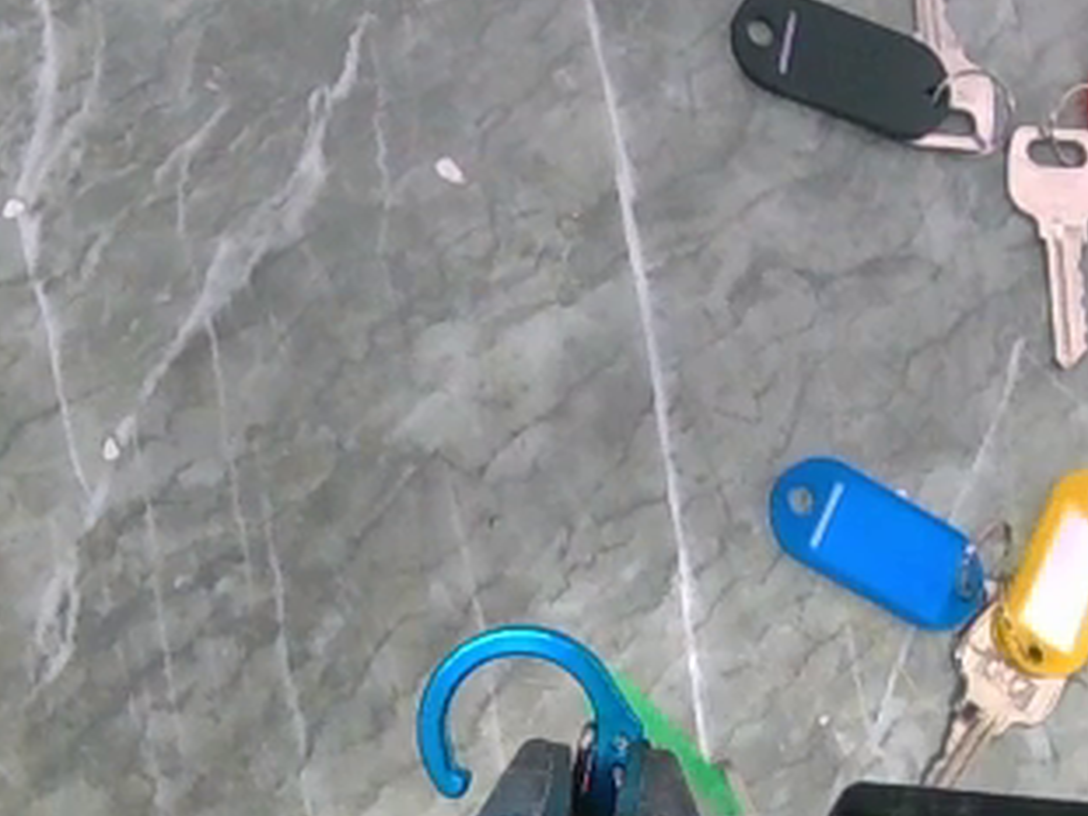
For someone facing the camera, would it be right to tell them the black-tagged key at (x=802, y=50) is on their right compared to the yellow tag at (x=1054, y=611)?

yes

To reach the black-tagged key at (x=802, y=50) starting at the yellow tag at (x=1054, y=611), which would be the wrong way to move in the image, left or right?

right

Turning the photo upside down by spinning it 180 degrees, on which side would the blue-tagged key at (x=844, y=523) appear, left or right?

left

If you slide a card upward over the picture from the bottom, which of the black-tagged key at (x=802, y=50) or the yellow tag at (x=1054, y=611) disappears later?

the black-tagged key

